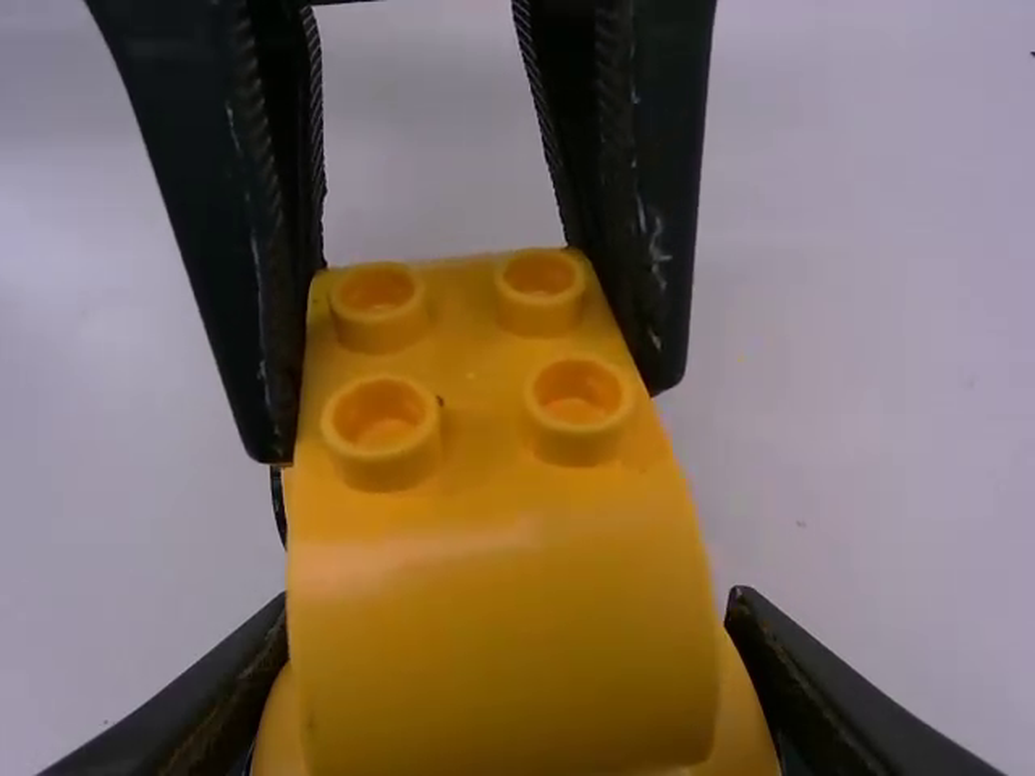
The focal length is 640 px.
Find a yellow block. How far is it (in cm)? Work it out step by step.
Location: (502, 613)
Opposite edges: (287, 522), (692, 507)
Apparent size = √((692 − 287)² + (522 − 507)²) = 405 px
Real size ≈ 3.4 cm
Distance = focal length × real size / apparent size = 640 × 3.4 / 405 = 5.4 cm
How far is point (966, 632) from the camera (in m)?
0.106
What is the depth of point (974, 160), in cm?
19.9
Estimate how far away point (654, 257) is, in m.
0.061
